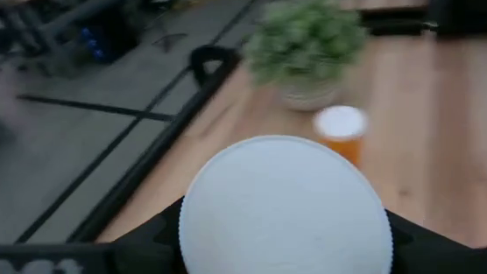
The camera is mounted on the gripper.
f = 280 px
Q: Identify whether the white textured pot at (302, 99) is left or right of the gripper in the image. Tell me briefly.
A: Right for the white textured pot at (302, 99).
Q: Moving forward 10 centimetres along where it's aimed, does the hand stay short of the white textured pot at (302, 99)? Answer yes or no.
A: yes
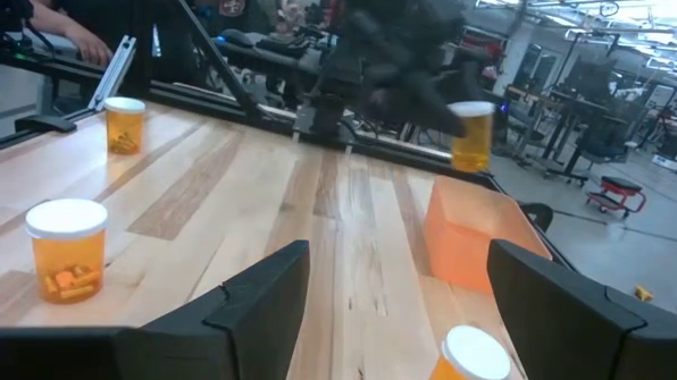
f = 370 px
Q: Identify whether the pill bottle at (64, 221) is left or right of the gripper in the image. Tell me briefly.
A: Left for the pill bottle at (64, 221).
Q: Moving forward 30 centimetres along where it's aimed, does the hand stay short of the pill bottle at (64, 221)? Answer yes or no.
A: no
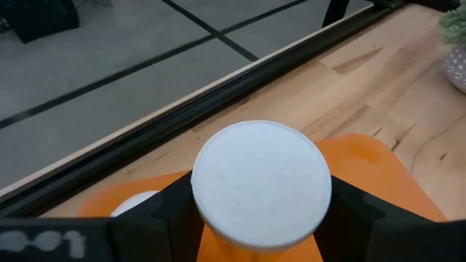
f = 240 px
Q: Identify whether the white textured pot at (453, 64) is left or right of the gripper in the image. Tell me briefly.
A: Right for the white textured pot at (453, 64).
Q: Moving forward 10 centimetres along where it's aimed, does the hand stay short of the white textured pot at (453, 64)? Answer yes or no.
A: yes
